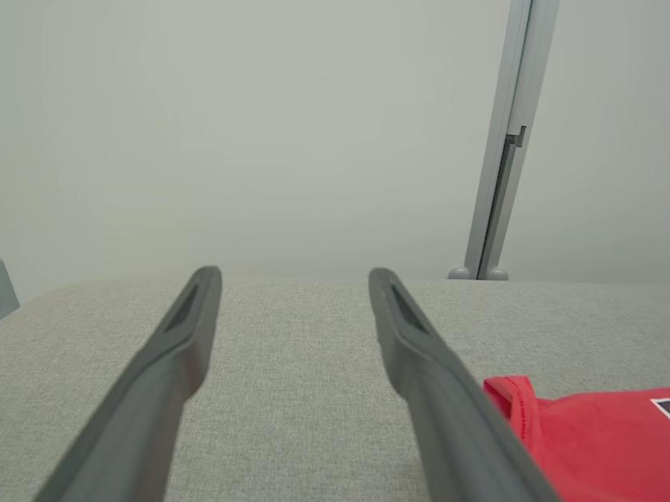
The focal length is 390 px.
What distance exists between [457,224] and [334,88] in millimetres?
333

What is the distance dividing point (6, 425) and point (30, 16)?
2.221 ft

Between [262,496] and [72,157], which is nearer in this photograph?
[262,496]

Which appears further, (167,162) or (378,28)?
(167,162)

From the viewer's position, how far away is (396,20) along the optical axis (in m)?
0.605

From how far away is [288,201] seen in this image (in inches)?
28.59

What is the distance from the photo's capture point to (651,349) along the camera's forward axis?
1.126 ft

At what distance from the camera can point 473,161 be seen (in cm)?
69.6

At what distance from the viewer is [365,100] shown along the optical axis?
653 millimetres

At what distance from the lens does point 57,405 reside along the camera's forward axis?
26.8 cm

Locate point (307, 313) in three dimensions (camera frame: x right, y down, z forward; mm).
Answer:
(-28, 63, 388)

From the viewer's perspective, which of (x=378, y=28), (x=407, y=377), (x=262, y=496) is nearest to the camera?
(x=407, y=377)

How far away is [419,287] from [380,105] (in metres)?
0.349

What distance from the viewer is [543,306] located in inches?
16.34

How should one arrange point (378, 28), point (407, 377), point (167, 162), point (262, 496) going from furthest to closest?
point (167, 162) > point (378, 28) > point (262, 496) > point (407, 377)

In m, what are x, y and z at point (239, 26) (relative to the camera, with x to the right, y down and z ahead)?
(-0.153, -0.360, 0.606)

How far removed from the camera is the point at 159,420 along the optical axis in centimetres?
6.4

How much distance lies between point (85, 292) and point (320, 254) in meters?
0.427

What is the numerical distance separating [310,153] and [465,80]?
10.98 inches

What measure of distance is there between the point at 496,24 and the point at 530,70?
9.2 cm

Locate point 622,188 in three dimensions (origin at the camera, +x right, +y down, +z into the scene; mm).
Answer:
(509, -112, 714)

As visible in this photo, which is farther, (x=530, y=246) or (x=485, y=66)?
(x=530, y=246)

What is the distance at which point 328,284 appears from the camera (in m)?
0.448
